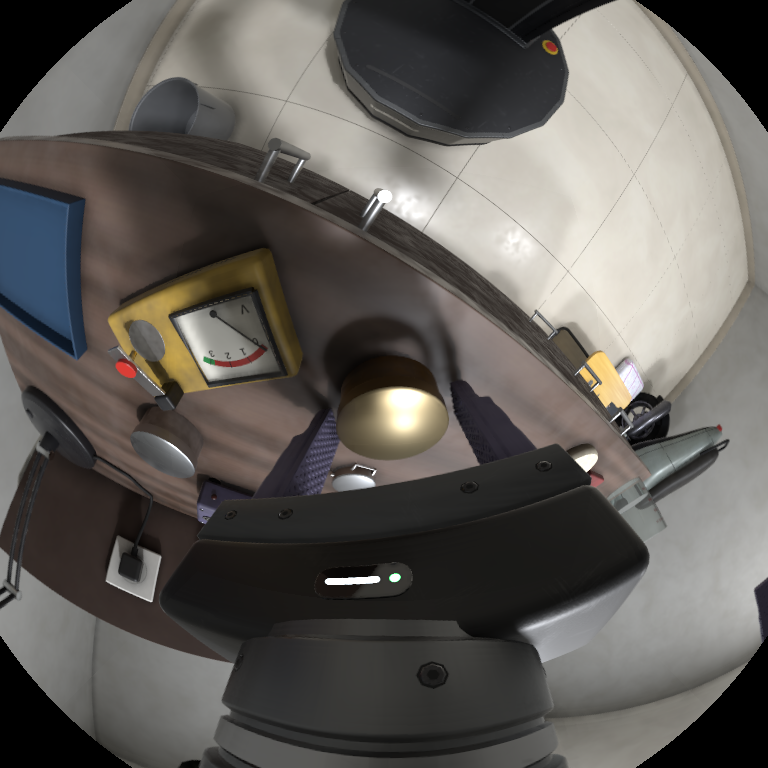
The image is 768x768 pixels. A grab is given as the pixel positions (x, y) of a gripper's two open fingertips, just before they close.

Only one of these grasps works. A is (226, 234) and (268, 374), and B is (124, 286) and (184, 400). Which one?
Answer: B

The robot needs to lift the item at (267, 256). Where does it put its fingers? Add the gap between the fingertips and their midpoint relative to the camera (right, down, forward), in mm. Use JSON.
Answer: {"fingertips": [[169, 264], [215, 395]], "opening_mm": 90, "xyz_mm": [-109, -26, 129]}

